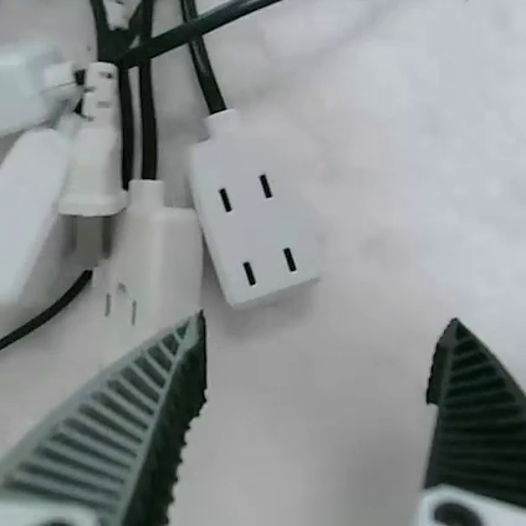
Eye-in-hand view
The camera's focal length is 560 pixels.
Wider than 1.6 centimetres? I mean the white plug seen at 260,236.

Yes

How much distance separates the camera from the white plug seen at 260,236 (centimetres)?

17.0 centimetres

